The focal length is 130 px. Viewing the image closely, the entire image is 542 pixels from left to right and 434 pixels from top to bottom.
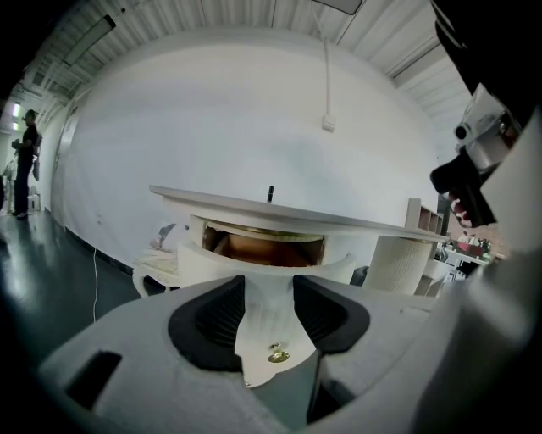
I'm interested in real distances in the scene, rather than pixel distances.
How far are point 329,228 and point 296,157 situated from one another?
0.673 metres

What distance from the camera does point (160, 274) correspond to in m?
0.428

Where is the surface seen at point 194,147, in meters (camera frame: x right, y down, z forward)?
(-0.449, -0.397, 0.637)

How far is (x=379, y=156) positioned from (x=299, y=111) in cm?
71.8

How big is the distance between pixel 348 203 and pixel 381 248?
36.3 centimetres

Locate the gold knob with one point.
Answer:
(278, 355)

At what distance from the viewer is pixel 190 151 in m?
0.638

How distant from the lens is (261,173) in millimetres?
696

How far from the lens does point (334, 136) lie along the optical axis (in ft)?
2.375

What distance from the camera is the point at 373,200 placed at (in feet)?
2.626

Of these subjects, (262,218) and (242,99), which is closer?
(262,218)

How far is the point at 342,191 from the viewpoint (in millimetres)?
762

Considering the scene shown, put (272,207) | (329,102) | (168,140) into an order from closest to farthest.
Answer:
(272,207), (168,140), (329,102)

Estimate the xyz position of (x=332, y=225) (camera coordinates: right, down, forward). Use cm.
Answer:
(7.1, 1.3, 13.9)

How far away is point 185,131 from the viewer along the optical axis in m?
0.618

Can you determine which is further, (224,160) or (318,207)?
(318,207)

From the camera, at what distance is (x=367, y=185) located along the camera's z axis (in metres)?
0.784

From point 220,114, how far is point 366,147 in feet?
3.382
